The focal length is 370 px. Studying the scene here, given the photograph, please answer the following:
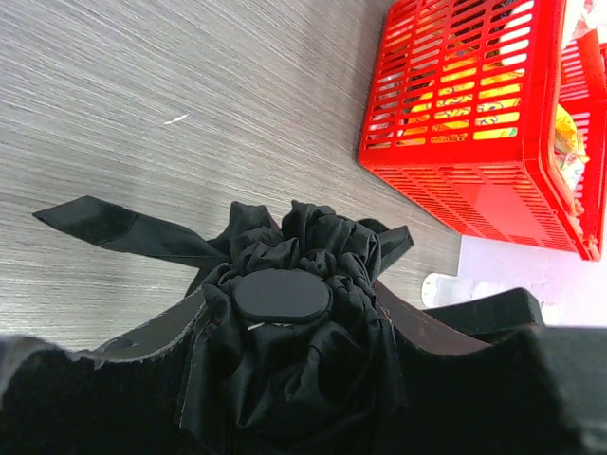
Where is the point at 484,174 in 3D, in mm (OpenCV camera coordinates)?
(199, -61, 411)

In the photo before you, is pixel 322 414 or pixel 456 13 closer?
pixel 322 414

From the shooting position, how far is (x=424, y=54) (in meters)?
0.47

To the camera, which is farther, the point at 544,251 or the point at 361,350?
the point at 544,251

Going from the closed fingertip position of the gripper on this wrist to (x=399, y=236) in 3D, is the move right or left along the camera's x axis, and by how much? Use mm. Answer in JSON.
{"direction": "right", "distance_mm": 49}

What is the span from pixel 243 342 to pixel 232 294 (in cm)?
1.3

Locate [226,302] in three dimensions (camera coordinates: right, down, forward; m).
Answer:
(-0.020, 0.019, 0.095)

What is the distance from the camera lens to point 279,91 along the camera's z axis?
1.349 feet

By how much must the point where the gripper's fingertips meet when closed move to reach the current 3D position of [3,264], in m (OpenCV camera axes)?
(-0.196, 0.005, 0.094)

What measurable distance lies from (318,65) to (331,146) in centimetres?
9.9

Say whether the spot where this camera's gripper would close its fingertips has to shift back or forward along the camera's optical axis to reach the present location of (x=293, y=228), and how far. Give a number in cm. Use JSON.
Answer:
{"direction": "back", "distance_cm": 2.9}

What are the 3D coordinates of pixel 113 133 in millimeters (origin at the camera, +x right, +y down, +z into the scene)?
(-150, -75, 289)

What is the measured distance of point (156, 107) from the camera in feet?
1.03

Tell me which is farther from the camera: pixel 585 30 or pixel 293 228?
pixel 585 30

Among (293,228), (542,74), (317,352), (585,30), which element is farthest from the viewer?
(585,30)

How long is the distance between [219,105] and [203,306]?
0.977 feet

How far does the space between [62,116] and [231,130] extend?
5.80 inches

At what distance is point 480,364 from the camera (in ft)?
0.14

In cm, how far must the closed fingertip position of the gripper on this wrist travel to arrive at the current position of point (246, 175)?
25.2

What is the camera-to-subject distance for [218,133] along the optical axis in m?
0.36

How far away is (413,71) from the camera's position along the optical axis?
0.48m

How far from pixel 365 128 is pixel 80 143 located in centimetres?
35.5

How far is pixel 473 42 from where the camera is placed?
41.4 centimetres

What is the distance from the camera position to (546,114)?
12.92 inches

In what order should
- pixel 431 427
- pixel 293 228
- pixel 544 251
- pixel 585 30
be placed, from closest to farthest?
pixel 431 427, pixel 293 228, pixel 585 30, pixel 544 251

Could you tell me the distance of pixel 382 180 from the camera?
57.2 centimetres
